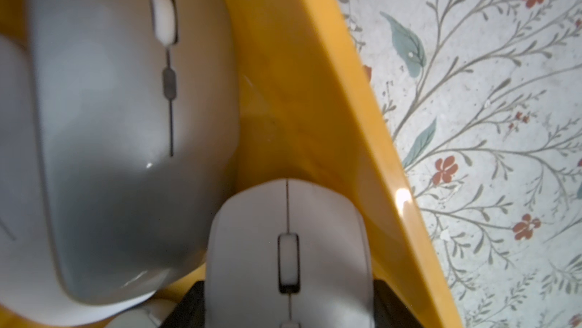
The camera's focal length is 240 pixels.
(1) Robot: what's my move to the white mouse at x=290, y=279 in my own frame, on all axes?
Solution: right 0.1cm, up 2.3cm and back 1.2cm
